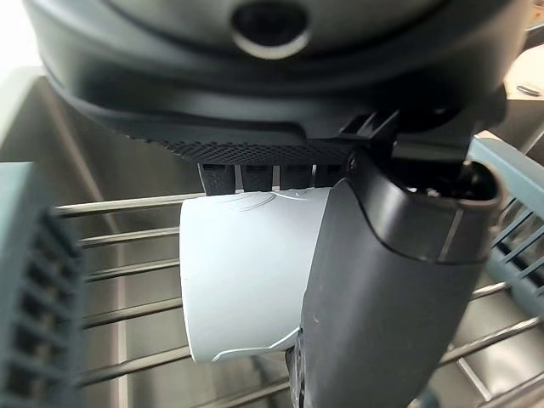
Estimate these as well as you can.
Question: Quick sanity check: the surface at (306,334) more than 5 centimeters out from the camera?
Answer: Yep

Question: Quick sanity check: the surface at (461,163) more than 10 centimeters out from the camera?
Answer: Nope

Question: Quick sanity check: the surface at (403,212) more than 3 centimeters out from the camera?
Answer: Yep

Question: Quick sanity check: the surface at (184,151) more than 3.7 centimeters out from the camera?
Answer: Yep

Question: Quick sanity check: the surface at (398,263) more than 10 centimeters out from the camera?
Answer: Nope

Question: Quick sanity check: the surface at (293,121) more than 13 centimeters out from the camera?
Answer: Nope

